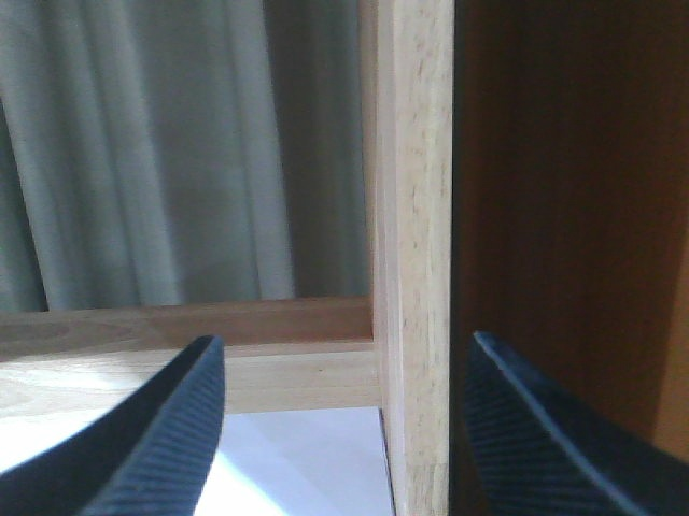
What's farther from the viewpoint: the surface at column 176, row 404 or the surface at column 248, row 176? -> The surface at column 248, row 176
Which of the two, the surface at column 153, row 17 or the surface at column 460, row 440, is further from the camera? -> The surface at column 153, row 17
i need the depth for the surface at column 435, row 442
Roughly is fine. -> Approximately 156 millimetres
